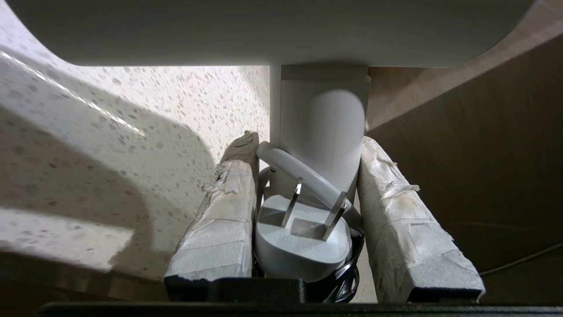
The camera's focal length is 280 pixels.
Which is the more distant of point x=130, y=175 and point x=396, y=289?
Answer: Point x=130, y=175
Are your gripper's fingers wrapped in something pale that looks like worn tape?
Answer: Yes, both fingers are wrapped in worn, pale tape.
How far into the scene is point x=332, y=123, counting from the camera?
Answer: 9.6cm
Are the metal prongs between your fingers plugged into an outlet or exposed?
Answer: exposed
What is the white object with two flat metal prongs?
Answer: a power plug adapter
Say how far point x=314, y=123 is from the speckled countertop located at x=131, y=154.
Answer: 10.4cm
